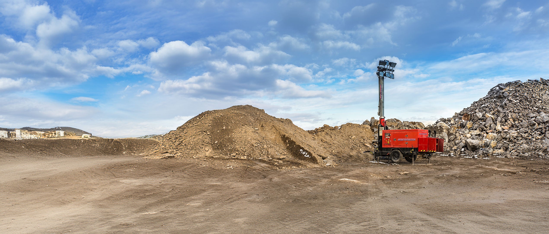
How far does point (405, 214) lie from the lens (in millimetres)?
7594

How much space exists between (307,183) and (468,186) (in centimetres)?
661

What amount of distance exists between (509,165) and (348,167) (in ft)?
32.0

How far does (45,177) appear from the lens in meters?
14.1

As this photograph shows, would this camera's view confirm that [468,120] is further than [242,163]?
Yes

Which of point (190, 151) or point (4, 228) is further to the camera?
point (190, 151)

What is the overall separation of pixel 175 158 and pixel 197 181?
248 inches

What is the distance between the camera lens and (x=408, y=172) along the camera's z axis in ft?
52.7

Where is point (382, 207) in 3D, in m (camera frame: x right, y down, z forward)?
(3.21, 2.69, 8.29)

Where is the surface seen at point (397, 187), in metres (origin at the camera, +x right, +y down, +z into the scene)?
(5.09, 2.90, 11.55)

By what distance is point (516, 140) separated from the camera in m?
23.2

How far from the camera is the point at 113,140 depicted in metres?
31.3

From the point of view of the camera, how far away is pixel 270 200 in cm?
965

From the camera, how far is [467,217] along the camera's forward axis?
289 inches

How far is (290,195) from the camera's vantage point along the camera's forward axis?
33.9 ft

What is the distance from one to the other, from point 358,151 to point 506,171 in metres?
10.6

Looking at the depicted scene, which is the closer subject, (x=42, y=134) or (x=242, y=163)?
(x=242, y=163)

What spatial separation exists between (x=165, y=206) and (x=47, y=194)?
5809 mm

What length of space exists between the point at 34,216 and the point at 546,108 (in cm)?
3781

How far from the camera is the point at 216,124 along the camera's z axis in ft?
75.2

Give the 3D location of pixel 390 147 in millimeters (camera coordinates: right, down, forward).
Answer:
(8631, 2285, 20891)

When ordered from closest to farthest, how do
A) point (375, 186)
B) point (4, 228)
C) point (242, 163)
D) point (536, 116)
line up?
point (4, 228) → point (375, 186) → point (242, 163) → point (536, 116)

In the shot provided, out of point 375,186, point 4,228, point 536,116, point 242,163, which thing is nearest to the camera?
point 4,228
